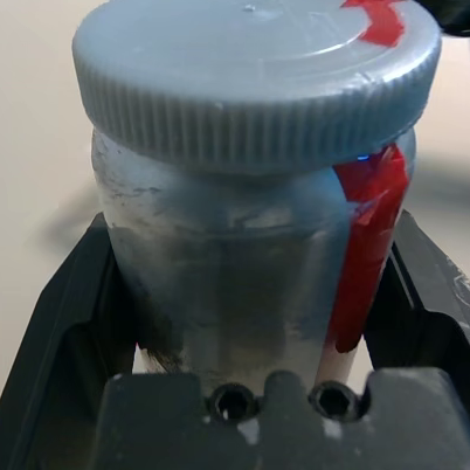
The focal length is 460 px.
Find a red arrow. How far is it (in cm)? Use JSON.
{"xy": [386, 28], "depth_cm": 6.8}
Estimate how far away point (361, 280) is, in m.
0.079
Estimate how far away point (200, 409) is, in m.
0.058
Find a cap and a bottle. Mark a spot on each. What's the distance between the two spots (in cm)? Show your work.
Cap: pixel (248, 71), depth ≈ 5.9 cm
Bottle: pixel (253, 96), depth ≈ 5.5 cm
Difference in the image plane ≈ 0.4 cm
Depth difference = 5.9 − 5.5 = 0.4 cm
Distance = √(difference in the image plane² + depth difference²) = √(0.4² + 0.4²) = 0.6 cm
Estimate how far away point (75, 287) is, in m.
0.085
